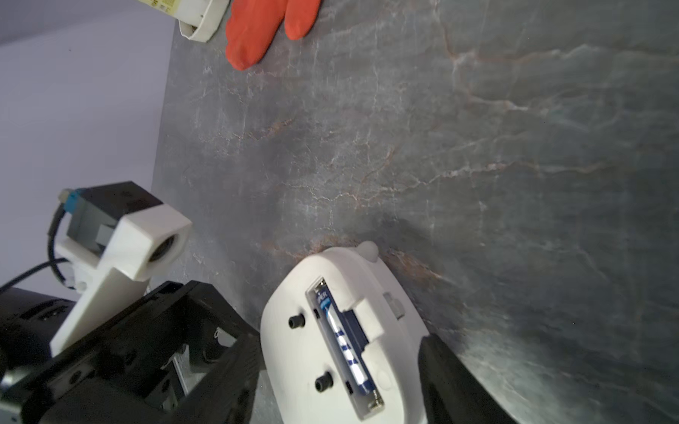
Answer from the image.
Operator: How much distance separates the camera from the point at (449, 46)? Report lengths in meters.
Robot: 0.129 m
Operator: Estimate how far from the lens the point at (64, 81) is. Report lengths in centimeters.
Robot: 42.3 cm
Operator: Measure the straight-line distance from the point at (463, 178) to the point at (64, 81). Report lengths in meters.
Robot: 0.641 m
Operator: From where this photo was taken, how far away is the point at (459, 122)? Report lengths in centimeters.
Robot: 12.5 cm
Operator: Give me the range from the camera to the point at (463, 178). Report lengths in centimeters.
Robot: 12.3 cm
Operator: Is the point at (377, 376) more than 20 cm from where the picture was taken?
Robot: no
